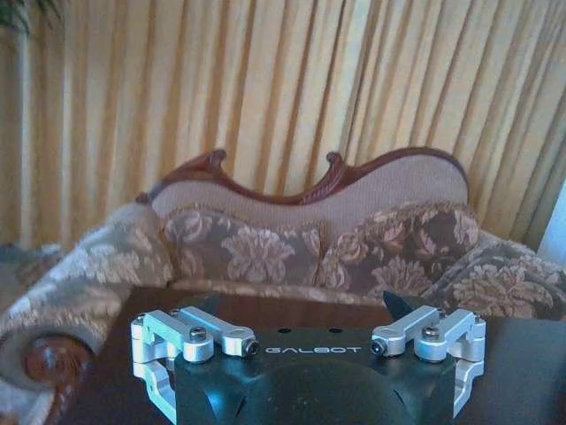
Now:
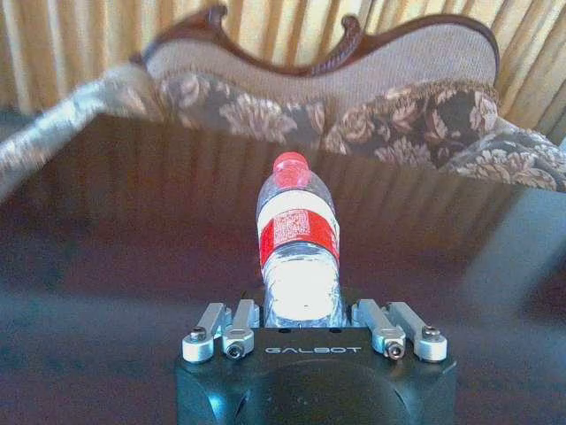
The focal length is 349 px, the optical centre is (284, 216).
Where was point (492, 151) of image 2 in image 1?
[483, 267]
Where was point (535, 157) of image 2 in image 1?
[524, 270]
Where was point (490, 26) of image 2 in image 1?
[452, 153]
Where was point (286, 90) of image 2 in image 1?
[282, 219]
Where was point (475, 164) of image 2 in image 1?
[470, 279]
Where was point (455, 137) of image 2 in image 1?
[444, 252]
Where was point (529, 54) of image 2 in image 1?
[490, 170]
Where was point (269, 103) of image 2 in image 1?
[267, 232]
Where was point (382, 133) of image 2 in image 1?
[376, 253]
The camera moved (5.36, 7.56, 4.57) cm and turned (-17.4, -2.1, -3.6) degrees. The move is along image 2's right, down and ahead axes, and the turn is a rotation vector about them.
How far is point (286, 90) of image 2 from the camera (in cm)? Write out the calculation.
Match in image 1: (282, 219)
Lens distortion: small
Without the rotation = (282, 219) rotated by (17.4, 2.1, 3.6) degrees = (298, 110)
Parallax in y = 110 - 90 = 20 px
Pixels from centre = 110 - 216 = -106 px
Depth = (focal length × move down - pixels from centre × move ahead) / parallax = (349 × 7.56 - (-106) × 4.57) / 20 = (2638.44 - (-484.42)) / 20 = 3122.86 / 20 = 156.1 cm
